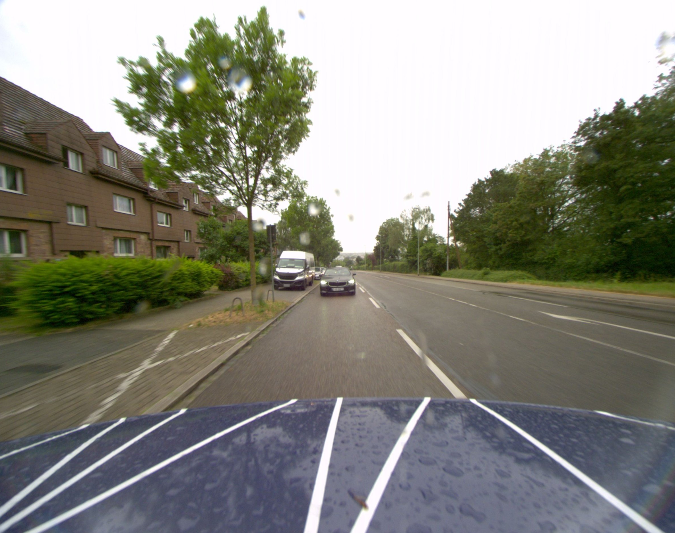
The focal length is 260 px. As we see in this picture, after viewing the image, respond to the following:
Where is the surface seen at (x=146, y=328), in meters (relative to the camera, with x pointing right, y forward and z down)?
(-4.96, 6.77, 1.61)

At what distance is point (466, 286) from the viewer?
64.4 feet

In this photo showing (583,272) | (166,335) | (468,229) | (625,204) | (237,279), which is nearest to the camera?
(166,335)

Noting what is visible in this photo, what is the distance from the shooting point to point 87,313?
6.36 metres

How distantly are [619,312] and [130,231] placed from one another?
24662mm

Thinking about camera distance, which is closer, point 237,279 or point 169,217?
point 237,279

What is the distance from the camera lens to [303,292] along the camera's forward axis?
16.3 metres

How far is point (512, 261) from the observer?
2711 centimetres

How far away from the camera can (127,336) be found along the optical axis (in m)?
6.06

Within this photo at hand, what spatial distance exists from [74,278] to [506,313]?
11.9 m

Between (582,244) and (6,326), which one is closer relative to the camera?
(6,326)

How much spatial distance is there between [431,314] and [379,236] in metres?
68.3

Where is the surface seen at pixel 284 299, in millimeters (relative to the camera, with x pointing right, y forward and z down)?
(-2607, 12746, 1630)

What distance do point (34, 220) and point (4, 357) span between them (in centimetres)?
1088

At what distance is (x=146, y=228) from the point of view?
18.3 m

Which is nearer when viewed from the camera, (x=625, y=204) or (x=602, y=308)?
(x=602, y=308)

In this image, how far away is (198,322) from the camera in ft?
24.5

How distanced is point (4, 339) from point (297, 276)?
37.2 ft

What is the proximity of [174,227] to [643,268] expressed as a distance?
35.5 m

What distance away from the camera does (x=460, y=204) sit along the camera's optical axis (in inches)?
1439

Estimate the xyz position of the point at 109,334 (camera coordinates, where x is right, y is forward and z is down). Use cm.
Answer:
(-540, 620, 161)

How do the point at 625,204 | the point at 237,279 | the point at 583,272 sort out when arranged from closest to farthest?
the point at 237,279 < the point at 625,204 < the point at 583,272

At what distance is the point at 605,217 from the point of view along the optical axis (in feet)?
64.1
